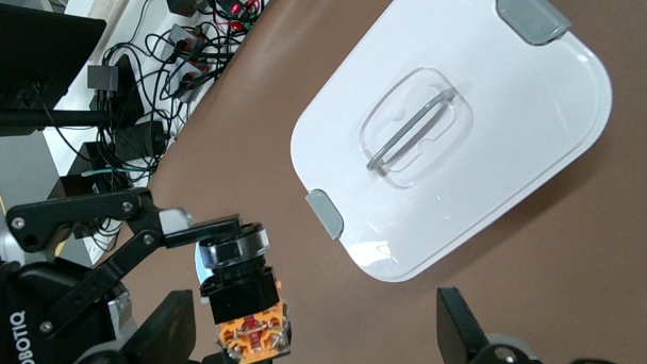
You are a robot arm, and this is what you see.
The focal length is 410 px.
**Which side would I find the switch at [248, 313] on relative to my fingers, left or right?**
Left.

**depth of the switch at [248, 313]
A rough figure will do.**
7 inches.

